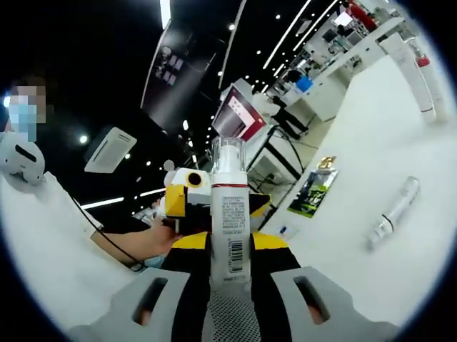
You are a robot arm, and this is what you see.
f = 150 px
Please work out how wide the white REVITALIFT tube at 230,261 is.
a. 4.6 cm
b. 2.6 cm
b
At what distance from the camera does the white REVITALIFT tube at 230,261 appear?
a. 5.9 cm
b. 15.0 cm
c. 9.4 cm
c
